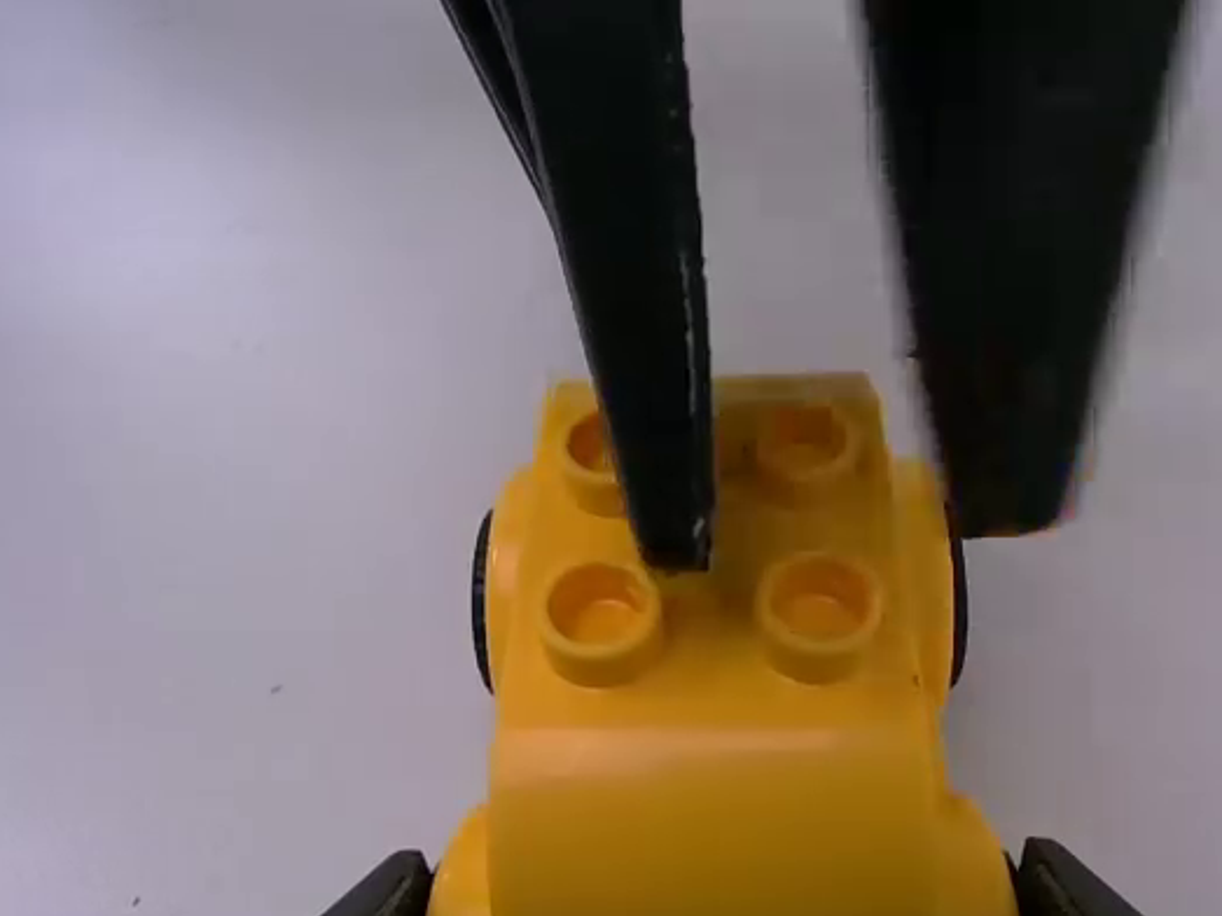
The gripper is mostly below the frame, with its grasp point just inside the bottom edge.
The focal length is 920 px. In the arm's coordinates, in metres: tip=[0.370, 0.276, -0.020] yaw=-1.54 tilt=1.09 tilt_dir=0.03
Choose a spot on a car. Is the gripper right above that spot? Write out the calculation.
Car: pixel (713, 840)
Spot straight below the gripper: (729, 902)
Gap right in the image ~ -0.001 m
Gap up in the image ~ -0.004 m
Image right, in the arm's axes = (cos(yaw), sin(yaw)) = (cos(-1.54), sin(-1.54)) = (0.031, -1.000)
Image up, in the arm's axes = (-sin(yaw), cos(yaw)) = (1.000, 0.031)
Move = gap right * image right + gap up * image up = -0.001 * (0.031, -1.000) + (-0.004) * (1.000, 0.031) = (-0.004, 0.001) m
New position = tip + move = (0.370, 0.276) + (-0.004, 0.001) = (0.366, 0.277) m
Distance to move = sqrt((-0.004)**2 + 0.001**2) = 0.004 m
Lined up (within 0.02 m)? 0.004 < 0.02, so yes
